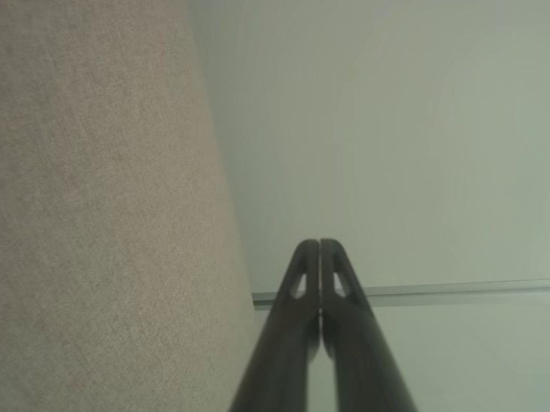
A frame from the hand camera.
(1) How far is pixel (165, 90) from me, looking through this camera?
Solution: around 31.7 centimeters
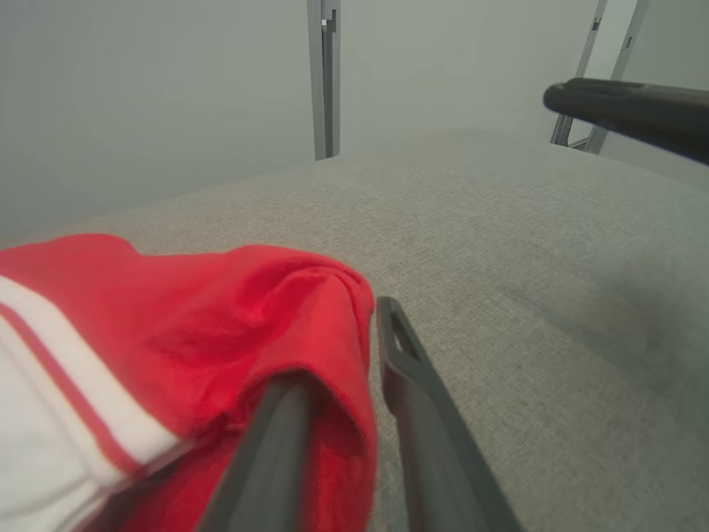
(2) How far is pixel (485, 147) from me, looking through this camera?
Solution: around 51.0 centimeters
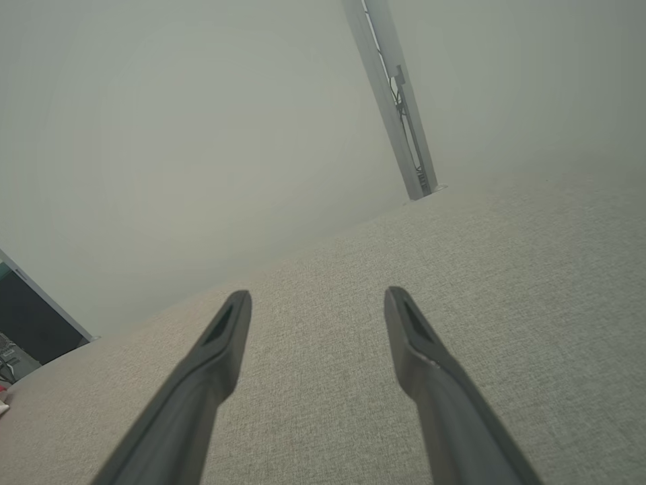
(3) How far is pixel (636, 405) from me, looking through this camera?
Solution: around 16.5 centimeters
